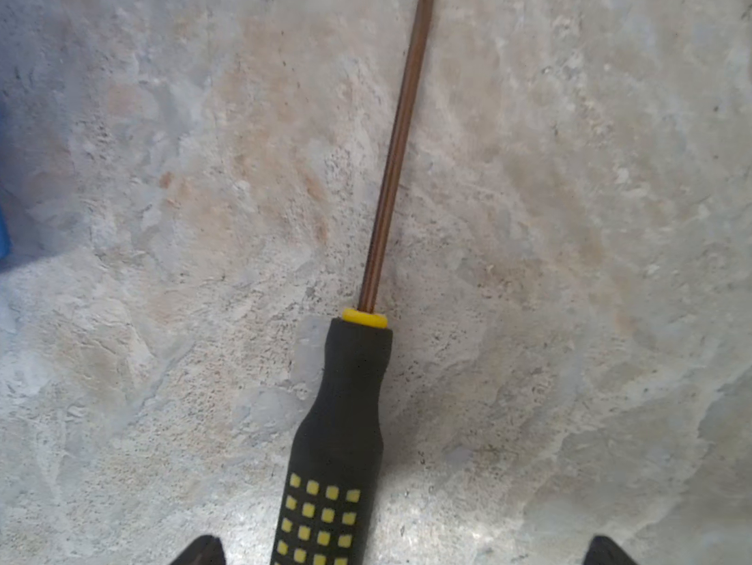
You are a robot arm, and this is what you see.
<question>Advancing 0.8 cm: do the gripper fingertips pass the screwdriver seen at (329,488)?
A) No
B) Yes</question>
<answer>A</answer>
<question>To narrow the gripper's gap from the screwdriver seen at (329,488), is a move to the left or to the right needed?
A) right
B) left</question>
<answer>B</answer>
